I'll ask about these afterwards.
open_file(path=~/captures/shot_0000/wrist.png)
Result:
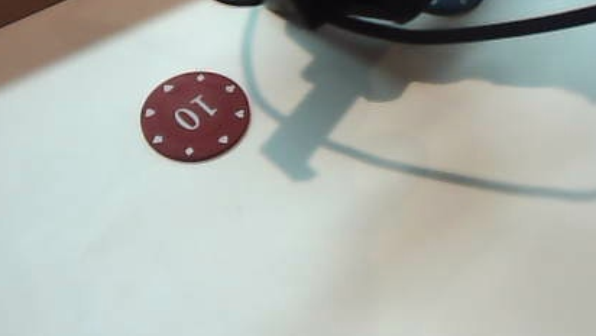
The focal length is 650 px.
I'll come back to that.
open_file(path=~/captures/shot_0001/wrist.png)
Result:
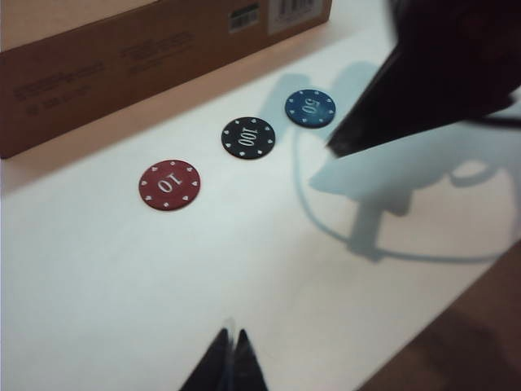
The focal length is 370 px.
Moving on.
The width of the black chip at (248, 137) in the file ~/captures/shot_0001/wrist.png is 3.8 cm.
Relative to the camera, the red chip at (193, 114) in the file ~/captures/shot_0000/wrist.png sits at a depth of 23.8 cm.
